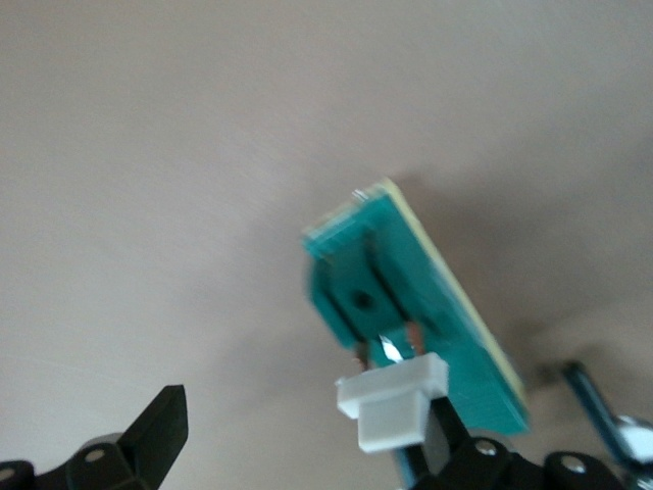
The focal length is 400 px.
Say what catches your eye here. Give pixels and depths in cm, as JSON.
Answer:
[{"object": "switch", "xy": [403, 291], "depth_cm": 14.2}, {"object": "lever", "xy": [392, 400], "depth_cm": 13.7}]

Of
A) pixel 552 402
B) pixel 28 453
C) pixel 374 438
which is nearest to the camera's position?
pixel 374 438

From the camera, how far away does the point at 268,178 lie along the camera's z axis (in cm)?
19.3

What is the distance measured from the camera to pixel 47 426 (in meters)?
0.337

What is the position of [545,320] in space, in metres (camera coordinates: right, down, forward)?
(0.097, 0.033, 0.176)

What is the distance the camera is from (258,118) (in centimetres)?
18.4

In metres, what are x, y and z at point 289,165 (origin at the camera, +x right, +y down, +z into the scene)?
(-0.019, -0.038, 0.187)

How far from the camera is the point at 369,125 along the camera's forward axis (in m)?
0.169

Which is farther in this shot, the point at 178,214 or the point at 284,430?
the point at 284,430

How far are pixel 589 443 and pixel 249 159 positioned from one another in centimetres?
21.6

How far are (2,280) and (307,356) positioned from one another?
0.238m

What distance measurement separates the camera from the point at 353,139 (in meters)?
0.174

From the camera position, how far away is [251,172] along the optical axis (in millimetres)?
194

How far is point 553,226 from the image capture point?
0.161 metres

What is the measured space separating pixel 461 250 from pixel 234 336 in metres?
0.140

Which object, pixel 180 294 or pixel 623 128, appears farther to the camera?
pixel 180 294

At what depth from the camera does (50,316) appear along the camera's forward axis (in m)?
0.284

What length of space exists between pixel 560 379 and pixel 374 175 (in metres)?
0.129
